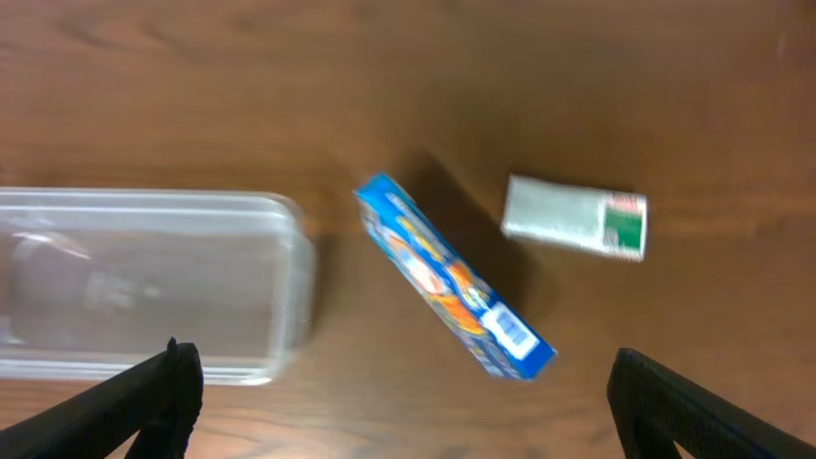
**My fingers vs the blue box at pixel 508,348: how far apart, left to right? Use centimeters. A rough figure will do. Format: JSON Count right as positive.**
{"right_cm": 6}

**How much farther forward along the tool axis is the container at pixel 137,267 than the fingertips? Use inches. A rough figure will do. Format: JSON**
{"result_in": 11}

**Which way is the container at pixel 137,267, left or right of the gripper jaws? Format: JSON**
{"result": "left"}

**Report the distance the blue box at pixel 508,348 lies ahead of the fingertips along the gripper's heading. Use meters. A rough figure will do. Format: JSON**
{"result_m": 0.13}

